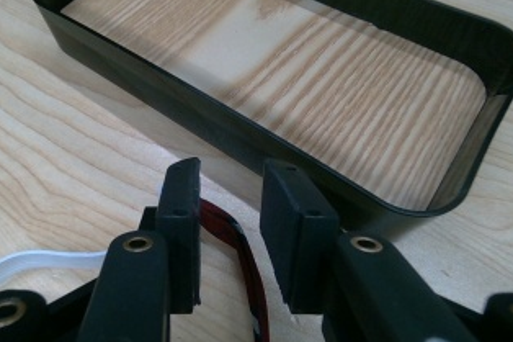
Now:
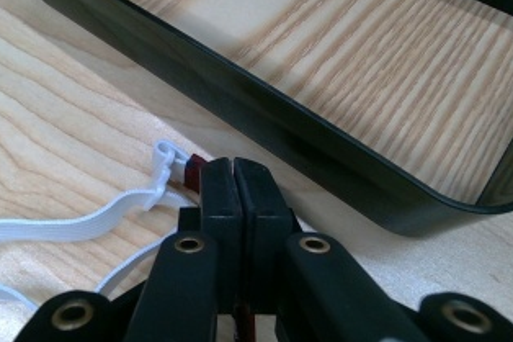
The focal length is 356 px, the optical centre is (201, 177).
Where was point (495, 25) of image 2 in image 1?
[439, 67]
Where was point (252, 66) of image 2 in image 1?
[240, 104]
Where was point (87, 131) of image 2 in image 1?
[105, 161]
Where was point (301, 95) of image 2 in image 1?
[281, 128]
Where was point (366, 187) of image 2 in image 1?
[334, 200]
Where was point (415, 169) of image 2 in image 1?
[375, 185]
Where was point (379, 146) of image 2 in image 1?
[346, 167]
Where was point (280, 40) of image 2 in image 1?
[263, 82]
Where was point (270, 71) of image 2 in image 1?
[255, 108]
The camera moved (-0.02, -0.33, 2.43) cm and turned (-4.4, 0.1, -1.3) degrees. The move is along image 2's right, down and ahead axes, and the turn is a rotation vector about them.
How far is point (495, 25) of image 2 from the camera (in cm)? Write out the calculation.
Match in image 1: (439, 67)
Lens distortion: small
Without the rotation = (439, 67) rotated by (4.4, -0.1, 1.3) degrees = (447, 42)
Parallax in x = 447 − 495 = -48 px
Pixels from centre = 447 − 201 = 246 px
Depth = (focal length × move right − pixels from centre × move ahead) / parallax = (356 × (-0.02) − 246 × 2.43) / (-48) = (-7.12 − 597.78) / (-48) = -604.9 / (-48) = 12.6 cm
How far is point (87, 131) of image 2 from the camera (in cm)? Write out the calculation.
Match in image 1: (105, 161)
Lens distortion: small
Without the rotation = (105, 161) rotated by (4.4, -0.1, 1.3) degrees = (104, 131)
Parallax in x = 104 − 87 = 17 px
Pixels from centre = 104 − 201 = -97 px
Depth = (focal length × move right − pixels from centre × move ahead) / parallax = (356 × (-0.02) − (-97) × 2.43) / 17 = (-7.12 − (-235.71)) / 17 = 228.59 / 17 = 13.4 cm
